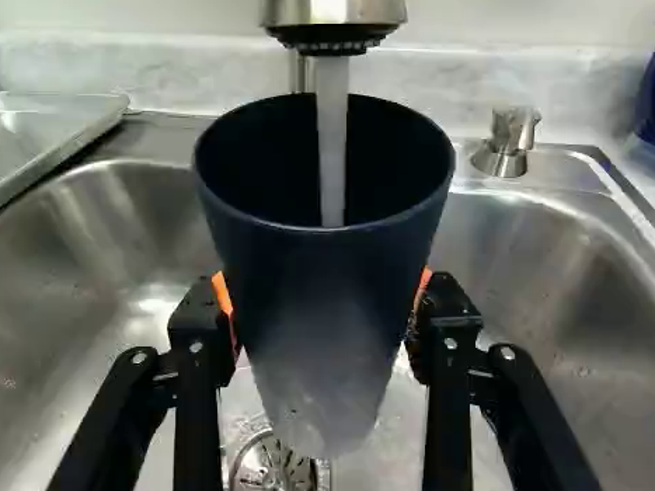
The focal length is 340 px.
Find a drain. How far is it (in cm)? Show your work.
Location: (268, 480)
Opposite edges: (230, 468), (328, 468)
Size in the image = 328 − 230 = 98 px
Actual size ≈ 9.8 cm
Distance = focal length × actual size / size in the image = 340 × 9.8 / 98 = 34.0 cm
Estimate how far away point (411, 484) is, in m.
0.316
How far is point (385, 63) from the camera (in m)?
0.387
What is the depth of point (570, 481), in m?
0.083
